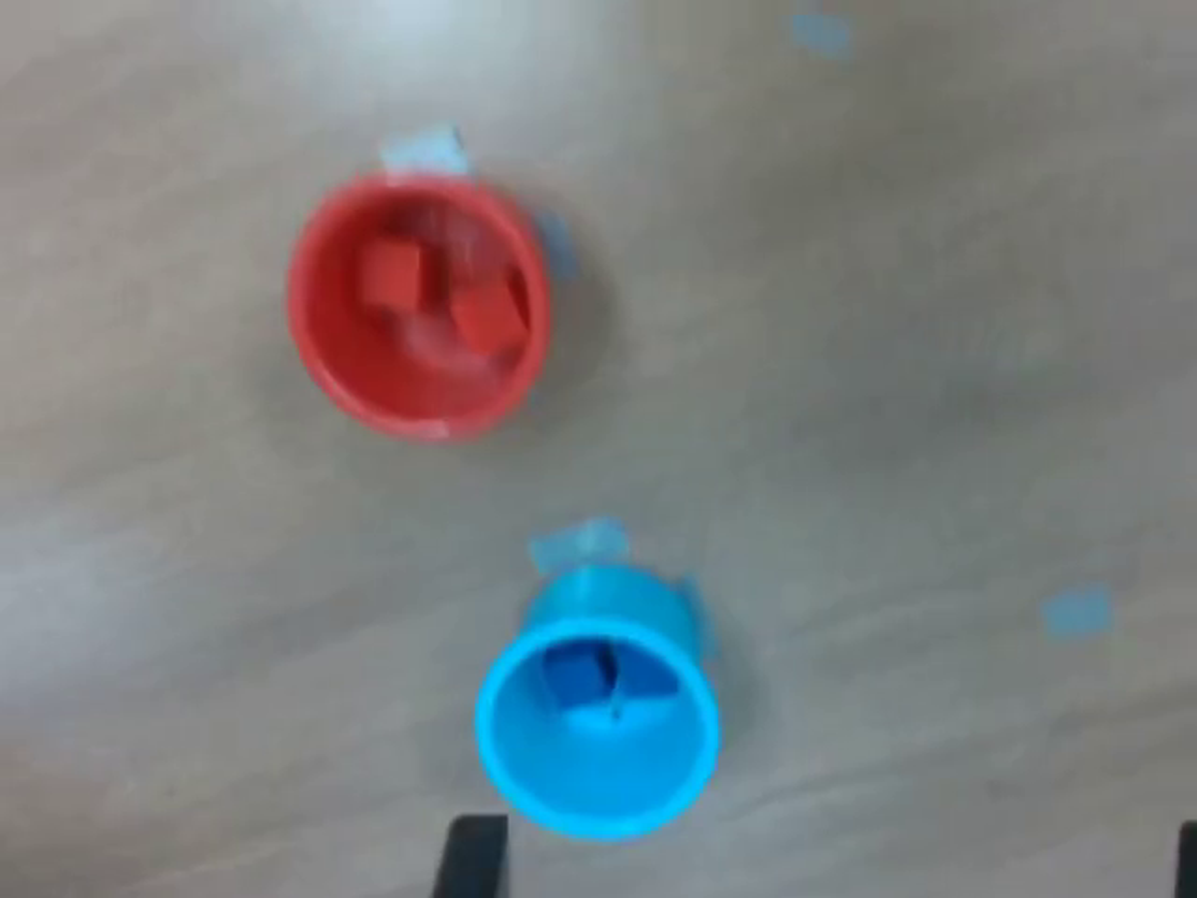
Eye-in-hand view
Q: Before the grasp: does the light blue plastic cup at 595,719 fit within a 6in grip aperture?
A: Yes
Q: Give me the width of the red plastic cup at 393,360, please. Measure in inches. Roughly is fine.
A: 4in
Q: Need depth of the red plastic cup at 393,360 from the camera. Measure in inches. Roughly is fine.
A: 19in
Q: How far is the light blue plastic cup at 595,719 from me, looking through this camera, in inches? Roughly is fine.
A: 21in
